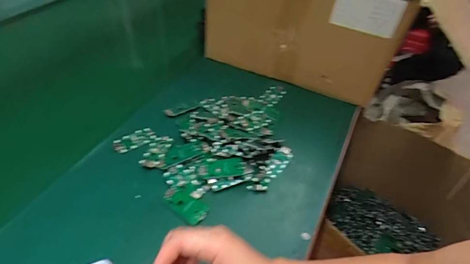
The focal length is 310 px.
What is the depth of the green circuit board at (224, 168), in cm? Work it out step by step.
Opposite edges: (205, 169), (245, 165)
Physical size ≈ 5.8 cm
Size in pixels = √((245 − 205)² + (169 − 165)²) = 40 px
Depth = focal length × physical size ÷ size in pixels = 310 × 5.8 ÷ 40 = 45.0 cm
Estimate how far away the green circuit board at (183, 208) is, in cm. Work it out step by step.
Opposite edges: (170, 188), (199, 223)
Physical size ≈ 6.1 cm
Size in pixels = √((199 − 170)² + (223 − 188)²) = 45 px
Depth = focal length × physical size ÷ size in pixels = 310 × 6.1 ÷ 45 = 42.0 cm
